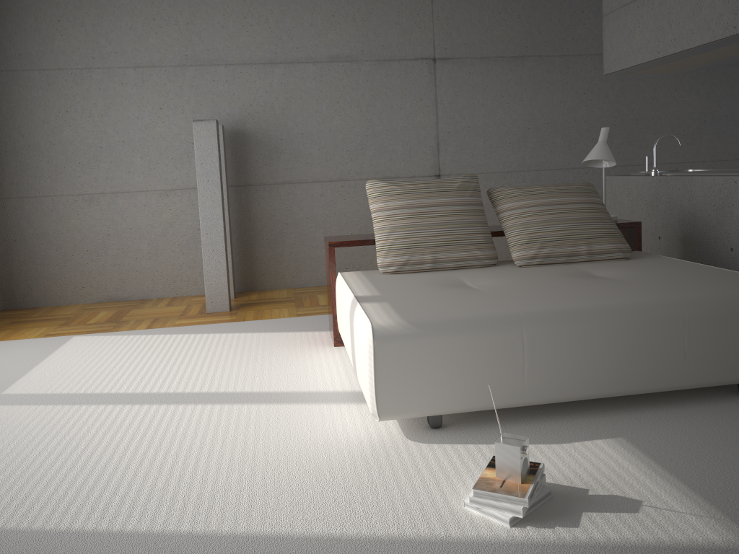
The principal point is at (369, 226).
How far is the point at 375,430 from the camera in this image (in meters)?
2.90

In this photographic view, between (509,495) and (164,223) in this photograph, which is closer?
(509,495)

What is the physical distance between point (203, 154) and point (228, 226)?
0.91 metres

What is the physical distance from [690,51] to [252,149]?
4019 millimetres

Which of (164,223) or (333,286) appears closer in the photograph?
(333,286)

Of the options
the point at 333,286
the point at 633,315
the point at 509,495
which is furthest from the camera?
the point at 333,286

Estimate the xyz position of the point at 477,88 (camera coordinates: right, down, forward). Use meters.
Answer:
(1.14, -1.46, 6.77)

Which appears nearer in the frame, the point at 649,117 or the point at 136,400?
the point at 136,400

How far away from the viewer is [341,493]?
2.34 metres

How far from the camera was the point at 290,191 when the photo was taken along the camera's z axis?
6577 mm

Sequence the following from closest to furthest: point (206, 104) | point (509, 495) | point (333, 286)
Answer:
point (509, 495), point (333, 286), point (206, 104)

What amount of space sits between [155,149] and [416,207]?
11.0 ft

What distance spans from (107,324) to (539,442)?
3.98 meters

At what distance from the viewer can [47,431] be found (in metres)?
3.09

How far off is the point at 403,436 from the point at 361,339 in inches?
18.2

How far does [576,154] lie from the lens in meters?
6.98

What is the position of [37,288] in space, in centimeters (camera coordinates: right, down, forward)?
(-329, 62, 631)

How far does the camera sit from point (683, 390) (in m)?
3.20

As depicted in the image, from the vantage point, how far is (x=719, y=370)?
2.96 m

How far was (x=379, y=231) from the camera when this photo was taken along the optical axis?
413 centimetres

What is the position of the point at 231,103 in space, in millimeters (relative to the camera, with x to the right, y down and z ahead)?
(-1392, -1234, 6427)

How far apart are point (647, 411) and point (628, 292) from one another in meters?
0.56

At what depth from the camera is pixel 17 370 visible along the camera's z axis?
13.6ft
